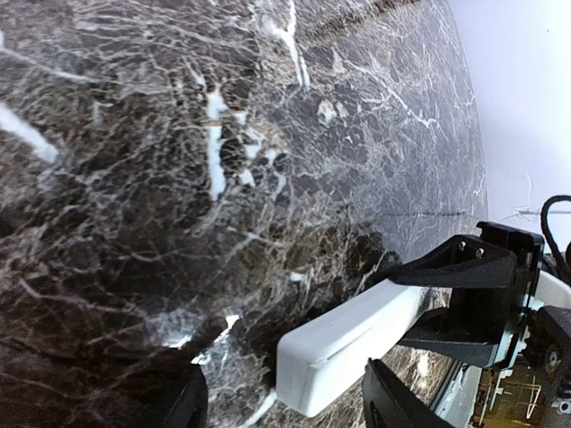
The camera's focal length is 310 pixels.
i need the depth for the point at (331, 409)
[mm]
153

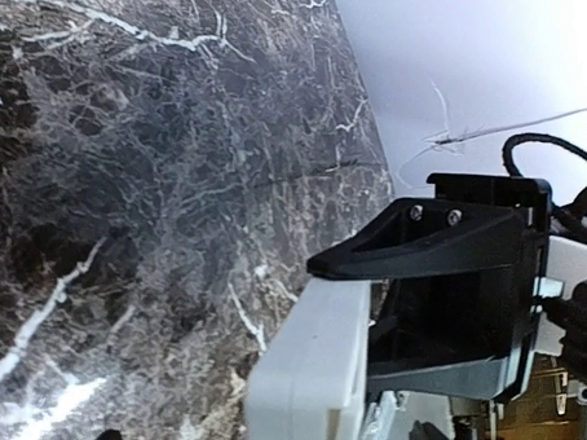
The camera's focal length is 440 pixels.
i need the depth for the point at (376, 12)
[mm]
673

